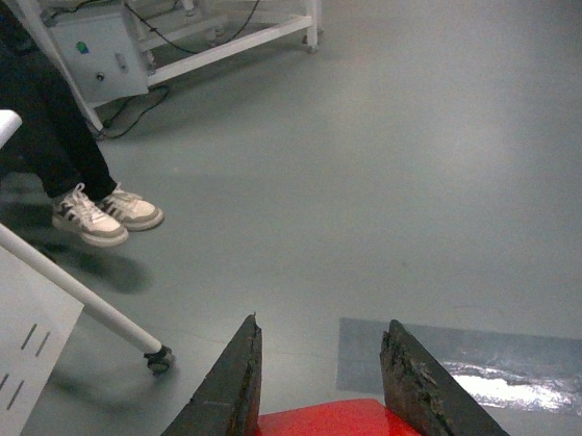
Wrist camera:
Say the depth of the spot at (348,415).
Estimated at 84 mm.

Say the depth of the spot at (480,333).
Estimated at 1076 mm.

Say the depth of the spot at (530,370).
Estimated at 1003 mm.

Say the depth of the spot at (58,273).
Estimated at 803 mm.

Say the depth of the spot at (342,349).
Estimated at 1080 mm.

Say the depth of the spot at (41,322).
Estimated at 765 mm.

